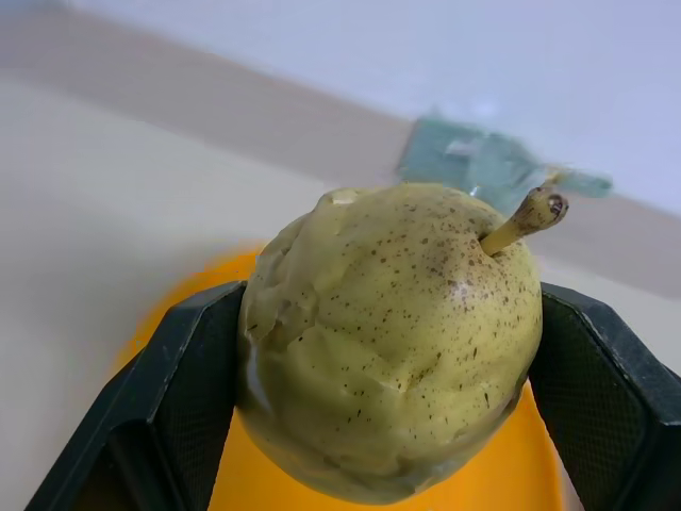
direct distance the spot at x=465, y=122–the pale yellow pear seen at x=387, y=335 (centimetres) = 47.5
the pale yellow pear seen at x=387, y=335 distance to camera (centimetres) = 6.5
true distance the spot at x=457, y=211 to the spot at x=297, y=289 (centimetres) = 3.2
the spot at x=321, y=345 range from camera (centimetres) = 6.8
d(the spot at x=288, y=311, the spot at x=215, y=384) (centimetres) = 2.0
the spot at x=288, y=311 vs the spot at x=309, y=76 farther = spot at x=309, y=76
